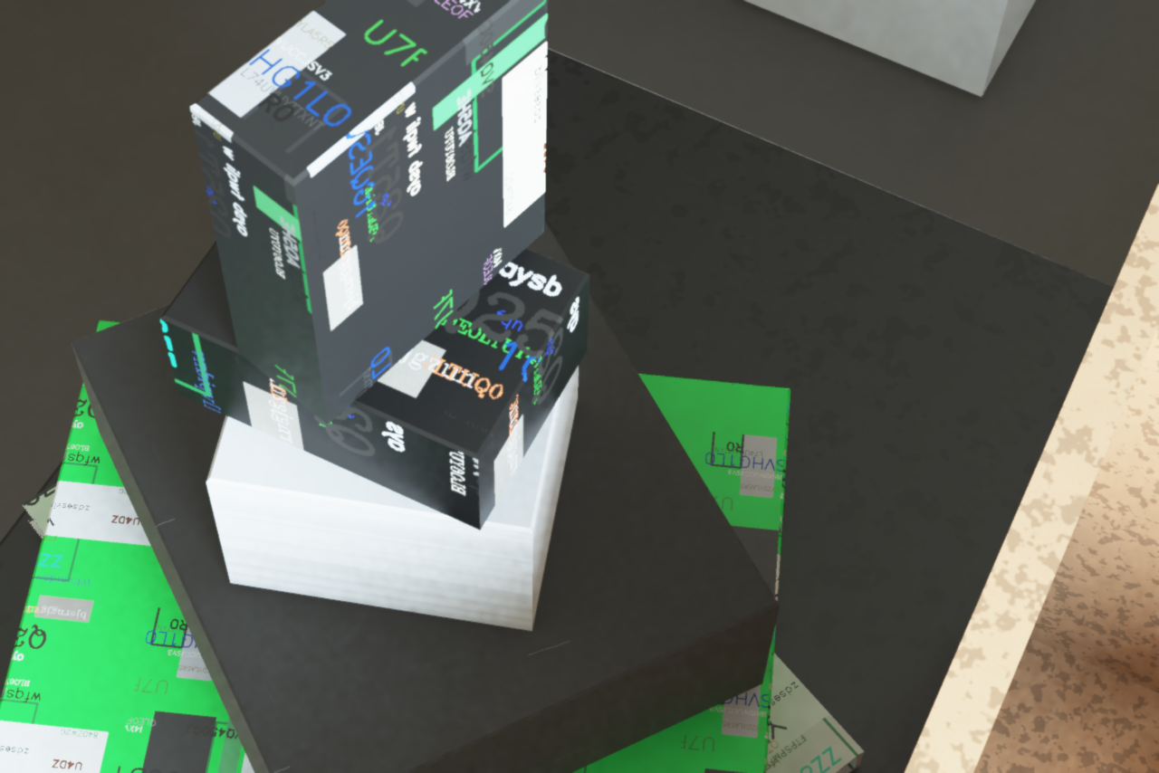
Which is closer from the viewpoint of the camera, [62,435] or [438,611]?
[438,611]

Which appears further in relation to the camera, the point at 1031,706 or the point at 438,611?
the point at 1031,706

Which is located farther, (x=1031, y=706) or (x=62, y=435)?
(x=62, y=435)

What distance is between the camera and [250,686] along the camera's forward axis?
1.821 feet

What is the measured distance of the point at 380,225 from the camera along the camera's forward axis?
1.497 feet

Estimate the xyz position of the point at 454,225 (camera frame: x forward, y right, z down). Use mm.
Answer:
(483, -27, -34)

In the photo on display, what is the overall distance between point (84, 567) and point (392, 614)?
0.109m

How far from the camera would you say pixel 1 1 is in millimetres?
1985

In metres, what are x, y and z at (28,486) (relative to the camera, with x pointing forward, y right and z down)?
(1.727, -0.422, 0.077)

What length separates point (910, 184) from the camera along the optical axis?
1.900 m

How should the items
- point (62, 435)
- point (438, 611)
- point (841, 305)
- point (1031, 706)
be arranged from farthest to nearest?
point (62, 435), point (841, 305), point (1031, 706), point (438, 611)

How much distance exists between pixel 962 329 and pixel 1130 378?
271 mm

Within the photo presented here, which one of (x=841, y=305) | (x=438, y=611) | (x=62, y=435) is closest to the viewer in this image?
(x=438, y=611)

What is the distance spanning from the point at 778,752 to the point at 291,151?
28.0cm

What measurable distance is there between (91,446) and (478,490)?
0.612ft

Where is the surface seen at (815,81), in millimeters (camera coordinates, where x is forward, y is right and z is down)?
(1956, 205, -265)

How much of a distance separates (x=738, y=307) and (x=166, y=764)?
0.242m

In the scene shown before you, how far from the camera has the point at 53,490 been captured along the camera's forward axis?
674 mm

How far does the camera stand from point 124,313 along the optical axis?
1813 mm

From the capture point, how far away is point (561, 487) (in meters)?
0.587

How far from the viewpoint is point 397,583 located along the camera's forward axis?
0.554 metres

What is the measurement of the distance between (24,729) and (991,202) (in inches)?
55.26

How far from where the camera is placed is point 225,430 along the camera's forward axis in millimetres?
532
